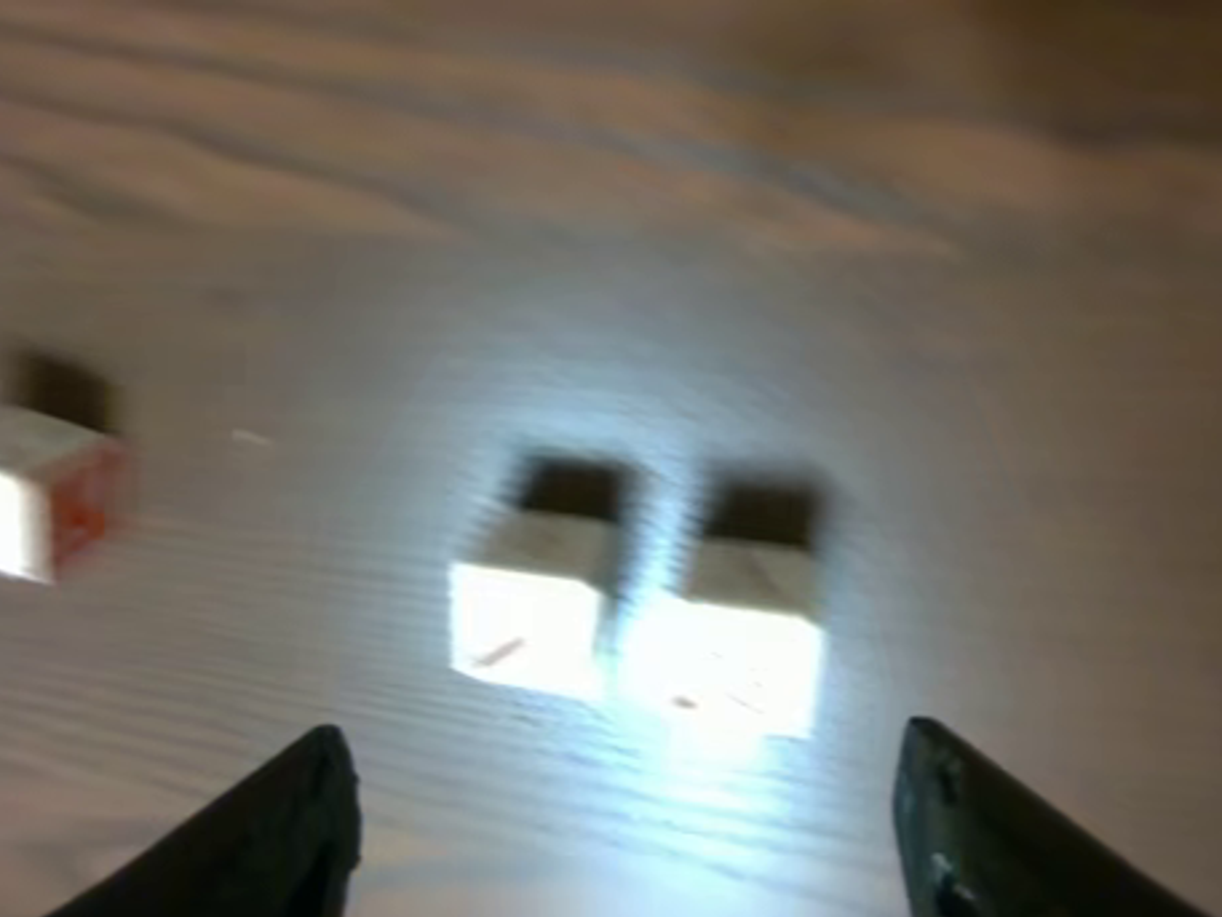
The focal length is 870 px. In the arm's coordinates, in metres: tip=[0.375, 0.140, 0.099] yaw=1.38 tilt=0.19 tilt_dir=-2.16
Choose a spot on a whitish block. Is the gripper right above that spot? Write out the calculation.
Whitish block: at (9, 477)
Going straight down, the gripper lands at: (699, 466)
Gap right in the image ≈ -0.158 m
Gap up in the image ≈ -0.004 m
Image right, in the arm's axes = (cos(yaw), sin(yaw)) = (cos(1.38), sin(1.38)) = (0.190, 0.982)
Image up, in the arm's axes = (-sin(yaw), cos(yaw)) = (-0.982, 0.190)
Move = gap right × image right + gap up × image up = -0.158 × (0.190, 0.982) + (-0.004) × (-0.982, 0.190) = (-0.026, -0.156) m
Goal = tip + move = (0.375, 0.140) + (-0.026, -0.156) = (0.349, -0.016) m
Distance to move = √((-0.026)² + (-0.156)²) = 0.158 m
Lined up (within 0.02 m)? 0.158 ≥ 0.02, so no
